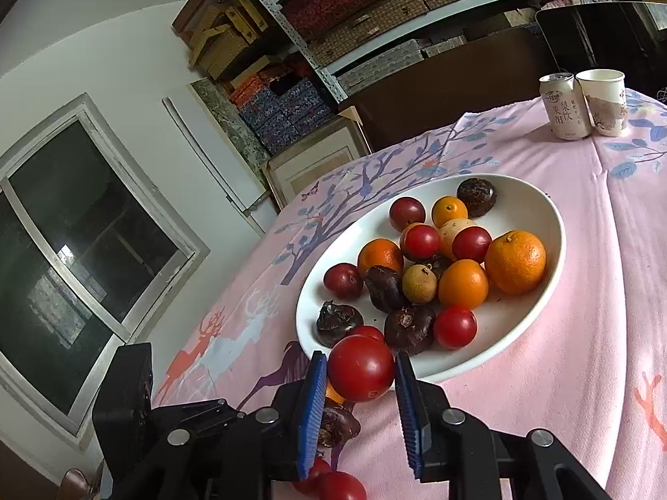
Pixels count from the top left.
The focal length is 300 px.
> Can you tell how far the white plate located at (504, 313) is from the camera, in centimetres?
19.4
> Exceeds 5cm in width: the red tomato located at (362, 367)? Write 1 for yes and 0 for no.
0
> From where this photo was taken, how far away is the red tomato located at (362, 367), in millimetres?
113
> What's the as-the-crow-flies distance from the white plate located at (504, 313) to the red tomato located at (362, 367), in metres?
0.130
